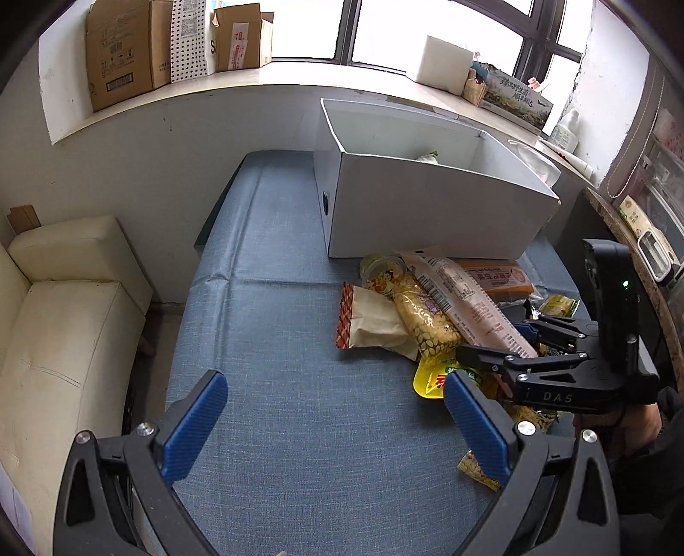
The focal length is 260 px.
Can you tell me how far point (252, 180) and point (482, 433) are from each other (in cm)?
40.0

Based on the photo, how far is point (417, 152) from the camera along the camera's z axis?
1.227 feet

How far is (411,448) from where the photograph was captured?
17.7 centimetres

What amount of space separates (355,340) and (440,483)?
143 mm

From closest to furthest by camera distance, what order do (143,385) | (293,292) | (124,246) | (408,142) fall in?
(293,292) → (408,142) → (124,246) → (143,385)

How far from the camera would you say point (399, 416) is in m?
0.192

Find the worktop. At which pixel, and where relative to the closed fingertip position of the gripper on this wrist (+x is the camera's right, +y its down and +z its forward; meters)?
[278, 300], offset (-0.054, -0.032, 0.108)

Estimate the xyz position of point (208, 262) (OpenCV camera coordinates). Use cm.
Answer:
(-13.7, -3.6, 25.6)

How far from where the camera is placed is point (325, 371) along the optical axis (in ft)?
0.680

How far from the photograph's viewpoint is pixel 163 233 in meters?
0.547

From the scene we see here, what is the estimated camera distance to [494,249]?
0.987 feet

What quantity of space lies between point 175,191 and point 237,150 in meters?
0.177

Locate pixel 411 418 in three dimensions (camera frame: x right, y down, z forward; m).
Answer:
(0.060, 0.099, 0.192)

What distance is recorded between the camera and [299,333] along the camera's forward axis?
22.3 centimetres

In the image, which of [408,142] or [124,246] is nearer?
[408,142]

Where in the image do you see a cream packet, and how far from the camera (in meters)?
(372, 321), 0.217 meters

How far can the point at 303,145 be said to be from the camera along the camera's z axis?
0.418 metres

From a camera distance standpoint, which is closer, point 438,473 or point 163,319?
point 438,473

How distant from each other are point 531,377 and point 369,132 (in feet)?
1.237
